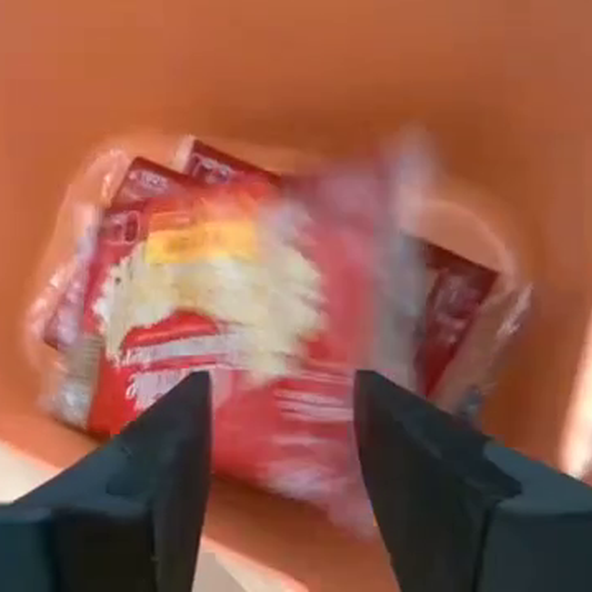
Quick sanity check: is the blurred bag located at x=242, y=313 closer than 6 cm to the end effector tips? True or false?

false

In this wrist-cam shot, should you move up or down to point straight at the basket located at x=259, y=83?

up

Measured only along the gripper's pointing direction, how far away from the fingertips is the basket located at x=259, y=83 in cm?

14

